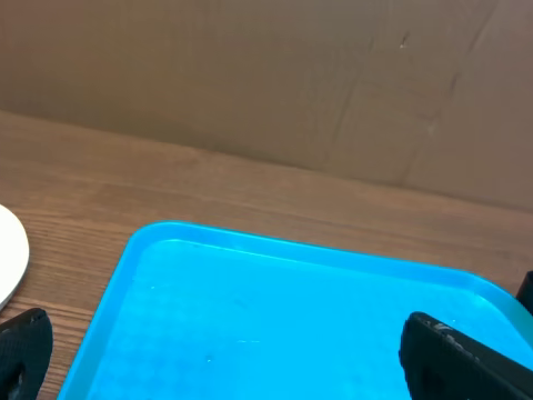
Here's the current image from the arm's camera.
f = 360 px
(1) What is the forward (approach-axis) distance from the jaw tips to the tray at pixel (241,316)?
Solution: Something like 16.5 centimetres.
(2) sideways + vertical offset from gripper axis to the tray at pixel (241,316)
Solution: Move 1.2 centimetres to the right and 15.4 centimetres down.
